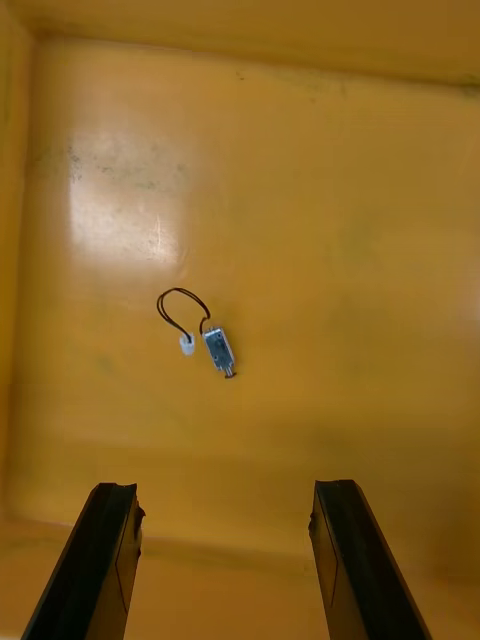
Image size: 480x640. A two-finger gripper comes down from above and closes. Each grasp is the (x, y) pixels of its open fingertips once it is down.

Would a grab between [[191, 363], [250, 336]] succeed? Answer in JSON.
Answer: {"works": true}

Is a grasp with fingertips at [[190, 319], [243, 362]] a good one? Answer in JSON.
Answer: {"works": false, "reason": "slips"}

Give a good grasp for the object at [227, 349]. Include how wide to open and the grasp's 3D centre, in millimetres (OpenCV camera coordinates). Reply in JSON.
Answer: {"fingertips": [[189, 362], [253, 336]], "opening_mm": 38, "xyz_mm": [-5, 21, 213]}

